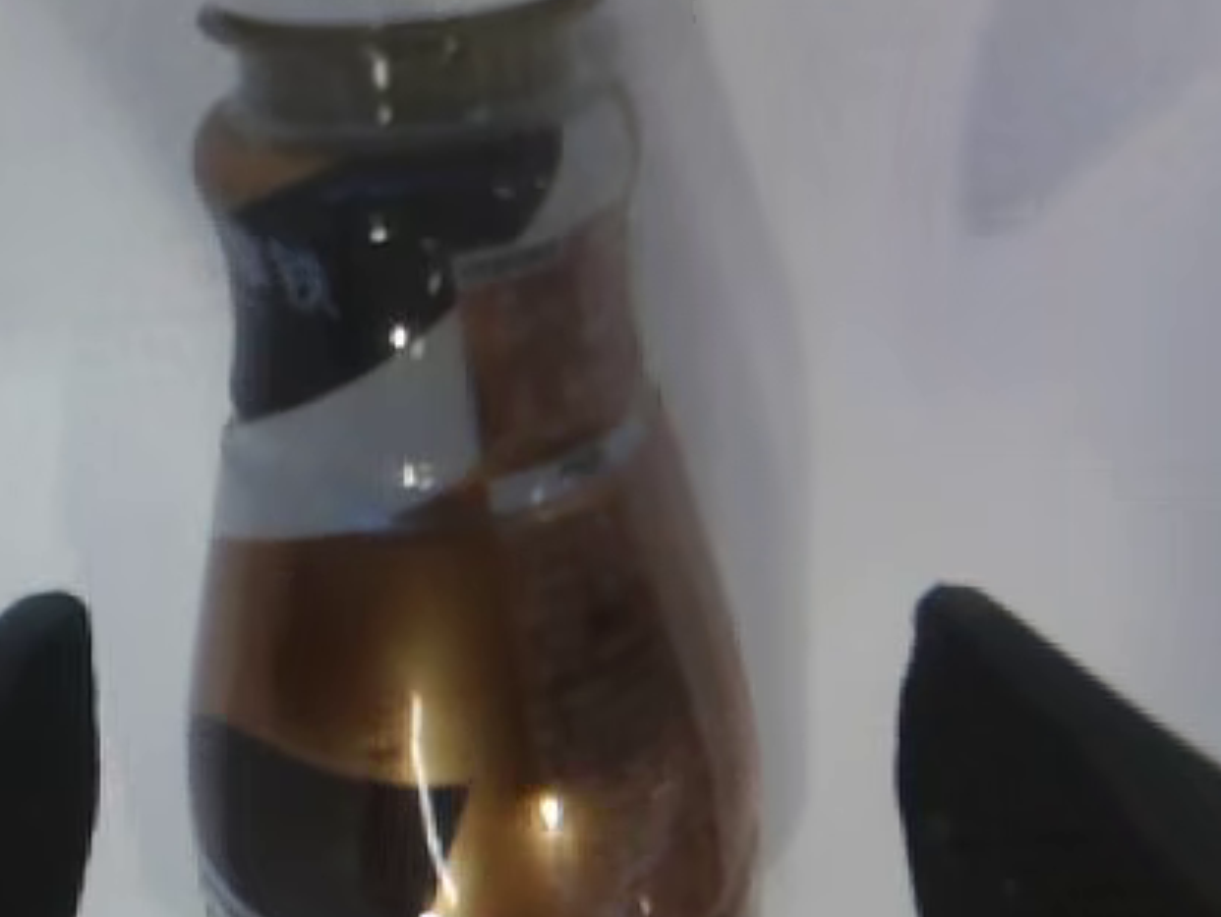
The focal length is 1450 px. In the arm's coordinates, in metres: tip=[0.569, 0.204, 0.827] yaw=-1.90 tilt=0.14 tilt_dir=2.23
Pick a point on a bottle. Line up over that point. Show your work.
Bottle: at (443, 535)
Going straight down, the gripper lands at: (498, 694)
Gap right in the picture ≈ -0.005 m
Gap up in the picture ≈ 0.014 m
Picture right, in the arm's axes = (cos(yaw), sin(yaw)) = (cos(-1.90), sin(-1.90)) = (-0.323, -0.946)
Picture up, in the arm's axes = (-sin(yaw), cos(yaw)) = (0.946, -0.323)
Move = gap right * picture right + gap up * picture up = -0.005 * (-0.323, -0.946) + 0.014 * (0.946, -0.323) = (0.015, 0.000) m
New position = tip + move = (0.569, 0.204) + (0.015, 0.000) = (0.584, 0.204) m
Distance to move = sqrt(0.015^2 + 0.000^2) = 0.015 m
Lined up before moving (within 0.02 m)? 0.015 < 0.02, so yes
